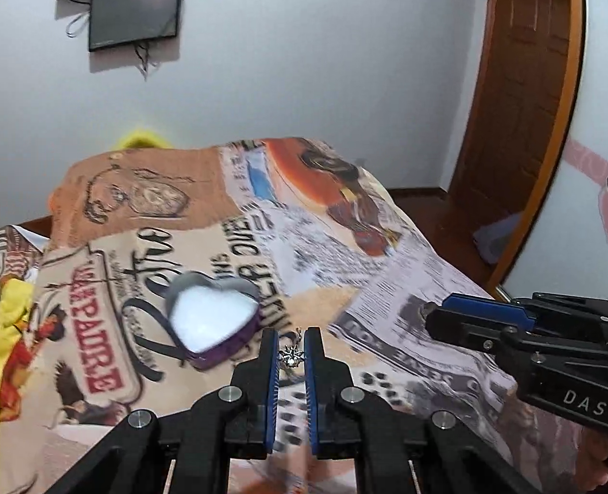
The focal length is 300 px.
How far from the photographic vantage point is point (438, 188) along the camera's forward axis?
2193 mm

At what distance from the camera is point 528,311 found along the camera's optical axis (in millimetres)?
136

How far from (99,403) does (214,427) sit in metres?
0.23

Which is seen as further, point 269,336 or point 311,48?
point 311,48

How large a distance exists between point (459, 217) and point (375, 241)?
72.24 inches

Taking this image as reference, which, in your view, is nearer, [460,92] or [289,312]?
[289,312]

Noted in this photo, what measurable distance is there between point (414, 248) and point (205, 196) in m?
0.44

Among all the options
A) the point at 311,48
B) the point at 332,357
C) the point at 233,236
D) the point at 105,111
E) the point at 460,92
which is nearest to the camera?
the point at 332,357

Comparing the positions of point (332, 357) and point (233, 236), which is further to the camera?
point (233, 236)

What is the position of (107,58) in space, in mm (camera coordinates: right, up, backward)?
(-837, 840, -876)

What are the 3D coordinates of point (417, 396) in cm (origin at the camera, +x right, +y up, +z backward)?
(10.0, -12.9, -22.1)

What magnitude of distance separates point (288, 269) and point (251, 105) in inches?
47.47

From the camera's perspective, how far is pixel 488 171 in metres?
1.71

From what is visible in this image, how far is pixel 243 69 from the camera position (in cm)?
118.6

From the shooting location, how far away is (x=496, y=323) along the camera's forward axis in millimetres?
121

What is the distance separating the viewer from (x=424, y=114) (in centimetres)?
173.2

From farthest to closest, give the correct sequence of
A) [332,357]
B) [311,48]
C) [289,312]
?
1. [311,48]
2. [289,312]
3. [332,357]

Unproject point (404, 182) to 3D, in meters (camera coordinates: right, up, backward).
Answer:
(0.728, 0.476, -2.031)

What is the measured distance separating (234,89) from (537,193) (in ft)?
4.60

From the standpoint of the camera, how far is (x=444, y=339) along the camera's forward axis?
138mm

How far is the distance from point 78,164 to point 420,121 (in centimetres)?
190.2

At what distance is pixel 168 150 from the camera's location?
698 millimetres

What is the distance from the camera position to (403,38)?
1.35 metres
